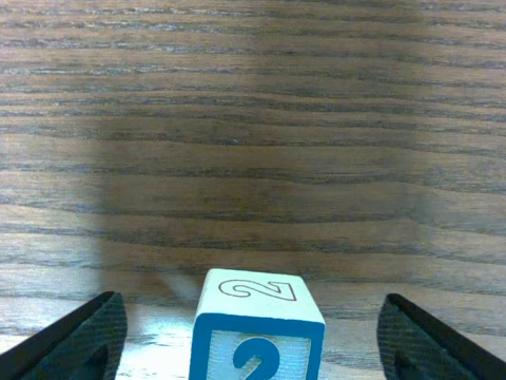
**Question:** Compute the lateral displacement of the block from the center of the fingertips.
**Answer:** right: 0.3 cm

